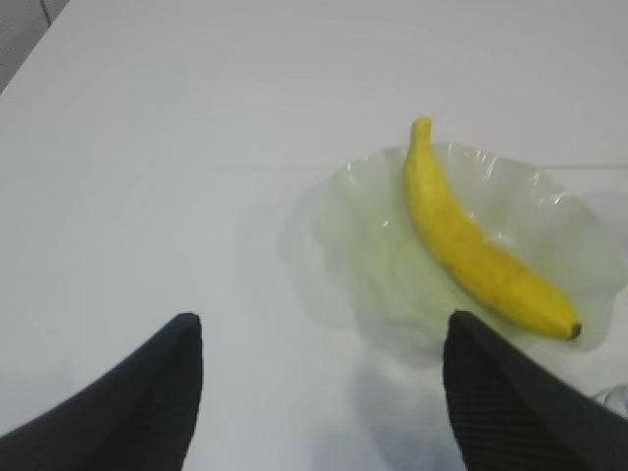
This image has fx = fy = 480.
Are my finger tips less than 20 centimetres off from the banana at (500,282)? Return a boolean.
False

